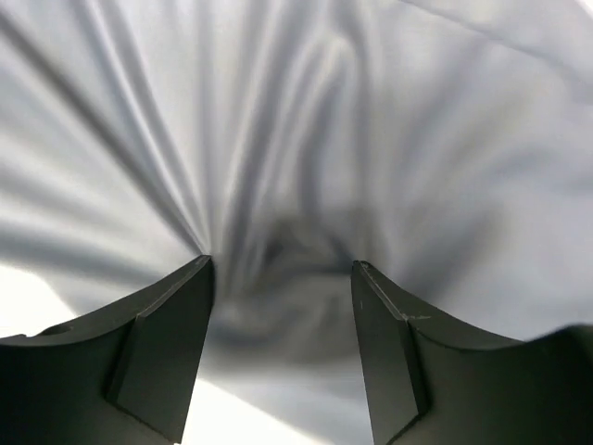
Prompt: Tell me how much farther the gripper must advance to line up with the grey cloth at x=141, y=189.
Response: around 2.3cm

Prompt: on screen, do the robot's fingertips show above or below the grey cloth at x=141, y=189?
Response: below

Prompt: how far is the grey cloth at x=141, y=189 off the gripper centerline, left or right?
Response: 5.8cm left

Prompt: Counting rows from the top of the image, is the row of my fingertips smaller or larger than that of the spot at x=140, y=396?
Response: smaller

